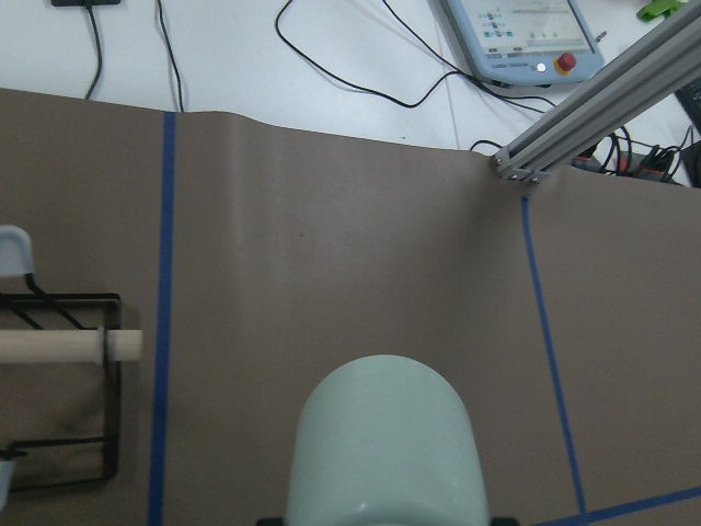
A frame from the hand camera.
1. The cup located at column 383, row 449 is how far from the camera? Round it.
14 cm
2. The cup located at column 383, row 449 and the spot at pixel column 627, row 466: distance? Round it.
51 cm
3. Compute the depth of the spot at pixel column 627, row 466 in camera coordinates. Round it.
53 cm
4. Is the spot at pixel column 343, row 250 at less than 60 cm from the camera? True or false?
true
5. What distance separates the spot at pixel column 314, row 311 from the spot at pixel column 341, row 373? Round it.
27 cm
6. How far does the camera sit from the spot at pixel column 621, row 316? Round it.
60 cm
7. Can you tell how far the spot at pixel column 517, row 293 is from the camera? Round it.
55 cm
